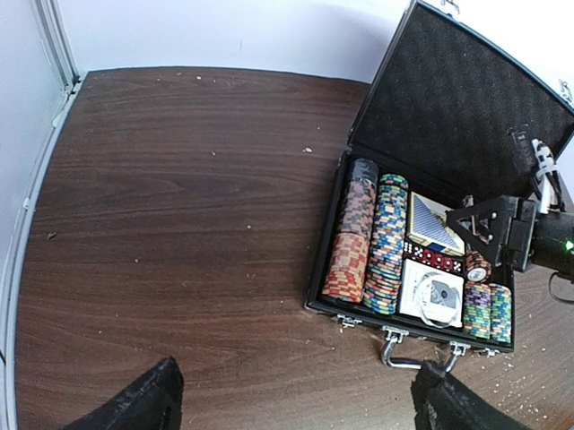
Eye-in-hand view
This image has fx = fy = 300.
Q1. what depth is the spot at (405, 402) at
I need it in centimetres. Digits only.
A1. 28.5

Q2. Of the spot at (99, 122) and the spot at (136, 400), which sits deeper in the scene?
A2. spot at (99, 122)

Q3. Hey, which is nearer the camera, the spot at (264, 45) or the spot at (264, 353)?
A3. spot at (264, 353)

